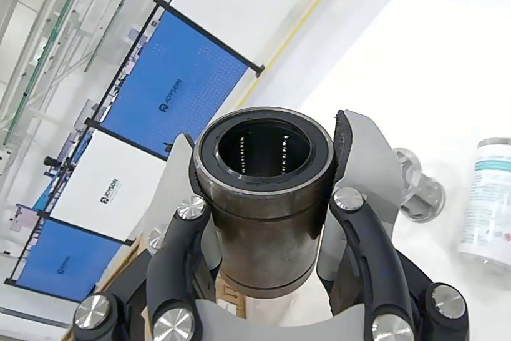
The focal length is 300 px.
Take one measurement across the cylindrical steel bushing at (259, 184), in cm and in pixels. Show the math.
Actual size ≈ 7.4 cm
Edge pixels: (236, 291), (276, 107)
Apparent size = √((276 − 236)² + (291 − 107)²) = 188 px
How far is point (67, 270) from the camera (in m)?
3.652
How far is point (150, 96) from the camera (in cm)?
294.7
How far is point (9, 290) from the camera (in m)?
3.583
